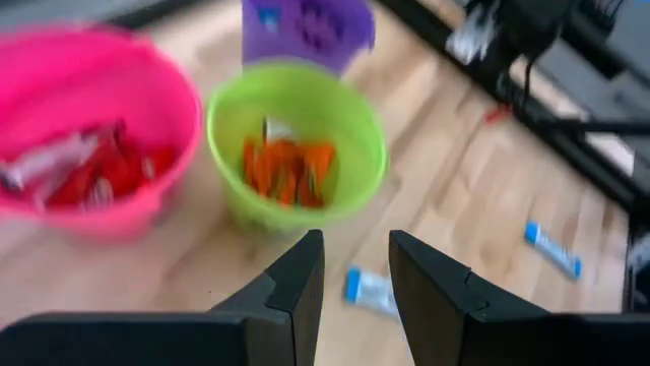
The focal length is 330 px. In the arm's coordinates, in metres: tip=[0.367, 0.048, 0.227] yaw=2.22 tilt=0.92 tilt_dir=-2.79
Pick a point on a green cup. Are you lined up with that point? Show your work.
Green cup: pixel (340, 110)
Where the gripper would land if lowered straight down: (247, 324)
Error right in the picture ≈ 0.051 m
Error up in the picture ≈ 0.183 m
Picture right, in the arm's axes = (cos(yaw), sin(yaw)) = (cos(2.22), sin(2.22)) = (-0.605, 0.797)
Picture up, in the arm's axes = (-sin(yaw), cos(yaw)) = (-0.797, -0.605)
Move = error right × picture right + error up × picture up = 0.051 × (-0.605, 0.797) + 0.183 × (-0.797, -0.605) = (-0.177, -0.070) m
Target = tip + move = (0.367, 0.048) + (-0.177, -0.070) = (0.190, -0.022) m
Length of the move = √((-0.177)² + (-0.070)²) = 0.190 m
Lined up (within 0.02 m)? 0.190 ≥ 0.02, so no
